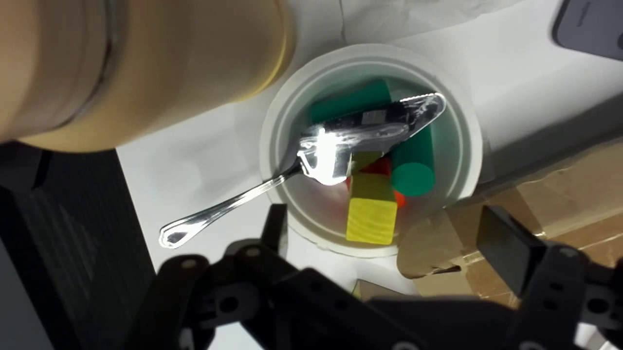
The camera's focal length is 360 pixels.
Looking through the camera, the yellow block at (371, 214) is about 21.9 centimetres away.
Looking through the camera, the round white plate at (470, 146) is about 24.3 centimetres away.
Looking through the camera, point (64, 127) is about 9.6 centimetres away.
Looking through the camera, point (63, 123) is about 9.2 centimetres away.
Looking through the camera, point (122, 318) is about 153.9 centimetres away.
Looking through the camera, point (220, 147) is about 32.1 centimetres away.
